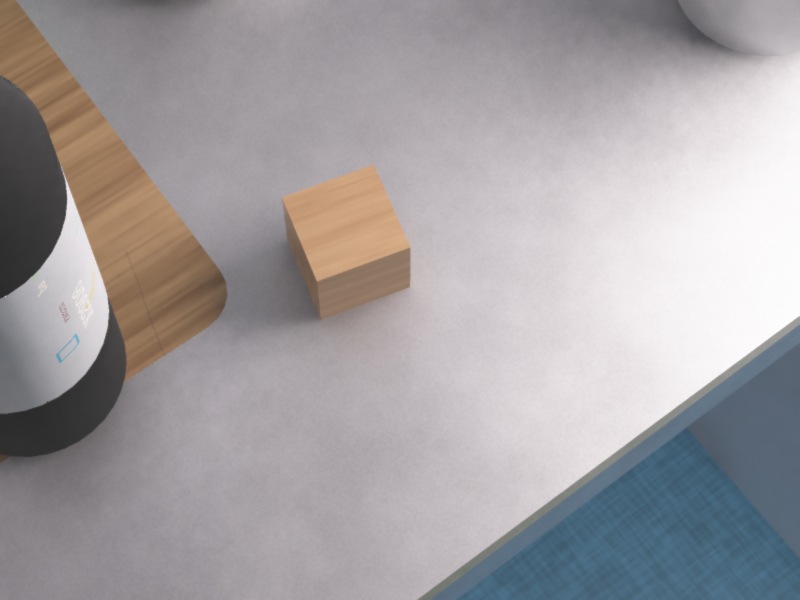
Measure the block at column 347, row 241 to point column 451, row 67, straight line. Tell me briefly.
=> Best guess: 3.6 inches.
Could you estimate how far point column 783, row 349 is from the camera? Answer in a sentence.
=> Its depth is about 24.4 inches.
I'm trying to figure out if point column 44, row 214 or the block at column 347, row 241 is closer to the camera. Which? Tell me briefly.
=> Should be point column 44, row 214.
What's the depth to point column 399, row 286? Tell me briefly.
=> Depth: 23.7 inches.
